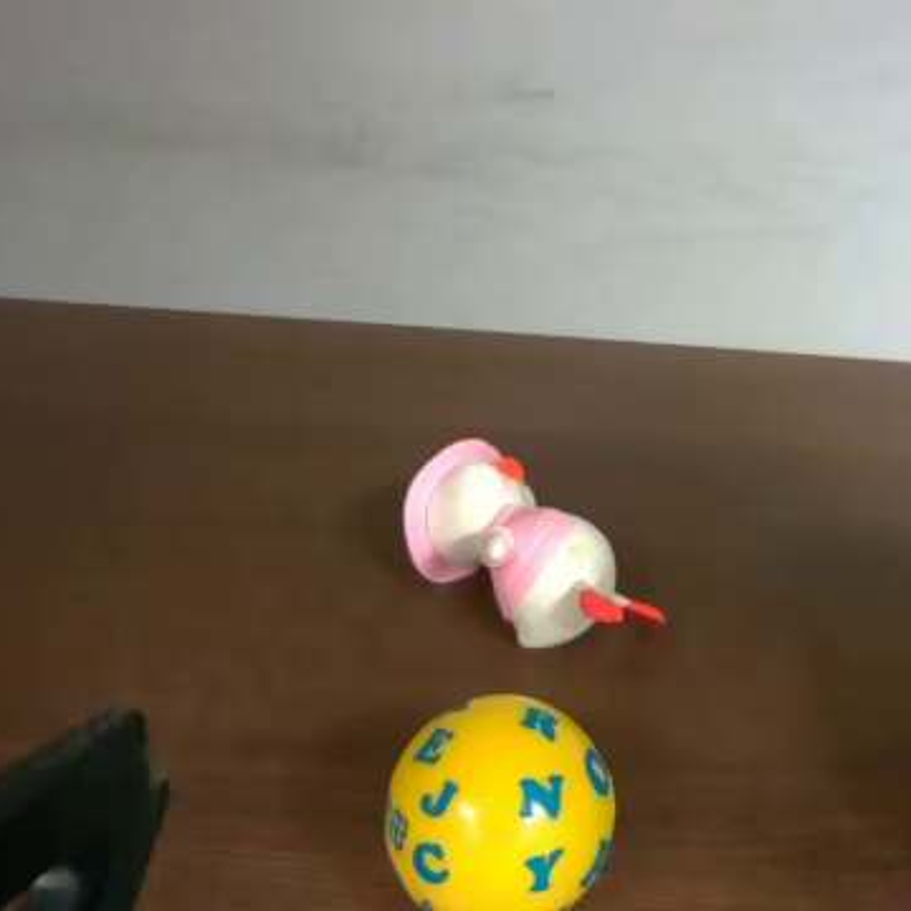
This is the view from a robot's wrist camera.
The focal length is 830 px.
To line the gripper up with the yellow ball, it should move 1.5 cm left and 11.0 cm down.
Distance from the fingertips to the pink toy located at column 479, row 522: 25.7 cm.
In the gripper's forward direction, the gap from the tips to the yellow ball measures 8.8 cm.
